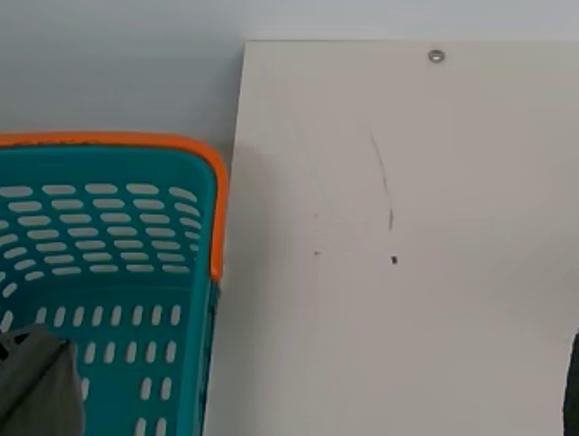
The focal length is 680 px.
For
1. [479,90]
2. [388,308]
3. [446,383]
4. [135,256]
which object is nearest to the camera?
[446,383]

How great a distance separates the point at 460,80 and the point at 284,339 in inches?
10.97

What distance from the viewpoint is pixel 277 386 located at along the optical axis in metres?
0.45

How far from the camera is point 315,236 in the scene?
20.24 inches

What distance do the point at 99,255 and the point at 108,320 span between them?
0.214ft

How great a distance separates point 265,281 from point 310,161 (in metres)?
0.11

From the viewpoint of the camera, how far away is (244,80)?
0.61m

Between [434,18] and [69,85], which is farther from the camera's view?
[69,85]

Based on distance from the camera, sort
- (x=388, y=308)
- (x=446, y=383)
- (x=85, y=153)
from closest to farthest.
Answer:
1. (x=446, y=383)
2. (x=388, y=308)
3. (x=85, y=153)

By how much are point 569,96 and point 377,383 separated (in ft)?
1.00

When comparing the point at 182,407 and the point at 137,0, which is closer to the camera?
the point at 182,407

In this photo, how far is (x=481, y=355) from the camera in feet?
1.47

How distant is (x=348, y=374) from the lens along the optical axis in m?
0.45

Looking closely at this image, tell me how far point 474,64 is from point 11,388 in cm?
55.8

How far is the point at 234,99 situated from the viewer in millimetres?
694

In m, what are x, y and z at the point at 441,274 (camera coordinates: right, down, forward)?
(0.112, 0.041, 0.484)

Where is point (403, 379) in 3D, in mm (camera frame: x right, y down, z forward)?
(77, 109, 445)

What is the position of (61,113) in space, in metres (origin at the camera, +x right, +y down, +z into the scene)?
(-0.229, -0.104, 0.729)

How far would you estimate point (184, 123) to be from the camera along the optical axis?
0.73 metres

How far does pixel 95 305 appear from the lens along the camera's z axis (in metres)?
0.66

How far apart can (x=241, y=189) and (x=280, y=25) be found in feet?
0.54

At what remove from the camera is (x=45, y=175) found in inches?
21.89

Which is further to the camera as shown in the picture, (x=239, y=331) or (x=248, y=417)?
(x=239, y=331)
